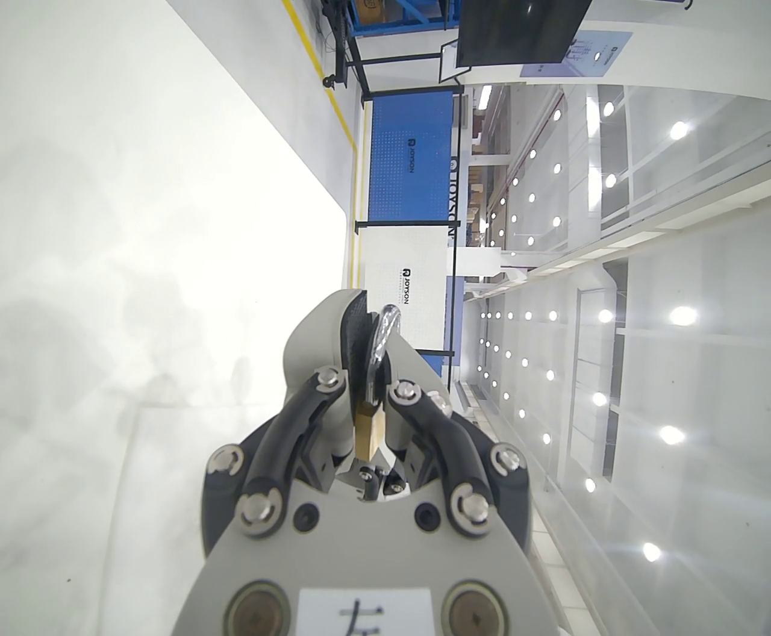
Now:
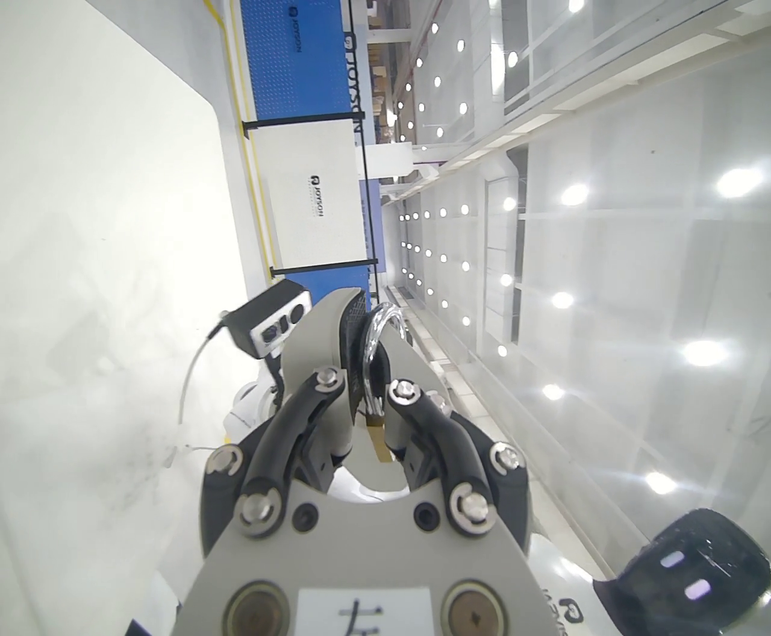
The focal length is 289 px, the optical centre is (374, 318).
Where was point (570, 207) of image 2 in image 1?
[677, 327]
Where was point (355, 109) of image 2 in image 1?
[452, 217]
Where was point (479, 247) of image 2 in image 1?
[567, 356]
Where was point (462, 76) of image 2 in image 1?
[557, 193]
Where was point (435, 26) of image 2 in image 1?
[533, 152]
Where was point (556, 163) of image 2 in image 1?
[661, 280]
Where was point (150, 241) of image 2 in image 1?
[278, 308]
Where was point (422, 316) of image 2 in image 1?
[494, 422]
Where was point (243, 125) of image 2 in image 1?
[356, 224]
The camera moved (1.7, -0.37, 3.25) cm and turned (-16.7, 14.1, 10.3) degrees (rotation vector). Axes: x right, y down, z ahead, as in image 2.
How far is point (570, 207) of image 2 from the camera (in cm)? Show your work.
Match in image 1: (677, 327)
Lens distortion: too large to triangulate
Estimated depth ≈ 339.6 cm
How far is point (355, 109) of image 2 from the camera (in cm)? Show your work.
Match in image 1: (452, 217)
Lens distortion: small
Without the rotation = (452, 217) rotated by (16.7, -14.1, -10.3) degrees = (356, 105)
Parallax in y = 105 - 109 = -4 px, too small to triangulate
Estimated depth ≈ 284.6 cm
